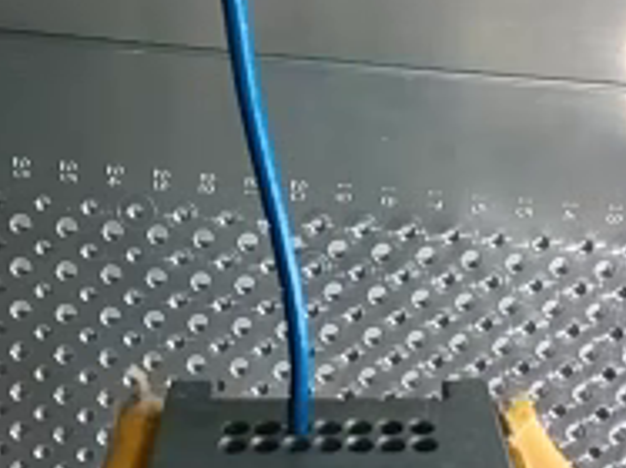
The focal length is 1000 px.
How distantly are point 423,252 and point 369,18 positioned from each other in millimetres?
105

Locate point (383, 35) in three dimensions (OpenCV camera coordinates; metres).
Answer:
(0.029, -0.083, 0.425)

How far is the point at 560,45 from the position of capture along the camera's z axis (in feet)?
1.401

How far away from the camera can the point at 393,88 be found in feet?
1.413

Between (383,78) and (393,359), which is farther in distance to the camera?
(393,359)

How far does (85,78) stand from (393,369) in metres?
0.187

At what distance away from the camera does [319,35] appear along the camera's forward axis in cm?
42.5

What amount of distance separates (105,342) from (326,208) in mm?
118

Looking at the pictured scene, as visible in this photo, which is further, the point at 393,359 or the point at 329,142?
the point at 393,359

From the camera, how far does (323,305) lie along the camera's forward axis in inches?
17.90

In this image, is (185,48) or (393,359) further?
(393,359)

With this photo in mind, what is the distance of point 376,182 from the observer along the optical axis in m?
0.441

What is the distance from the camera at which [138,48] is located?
1.403 feet

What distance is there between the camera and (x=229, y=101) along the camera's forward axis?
432 mm

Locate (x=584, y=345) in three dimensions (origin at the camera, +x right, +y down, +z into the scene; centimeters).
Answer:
(12.4, 5.2, 46.0)

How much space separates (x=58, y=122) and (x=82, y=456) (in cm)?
15.8

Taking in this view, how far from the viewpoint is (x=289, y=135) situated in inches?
17.13
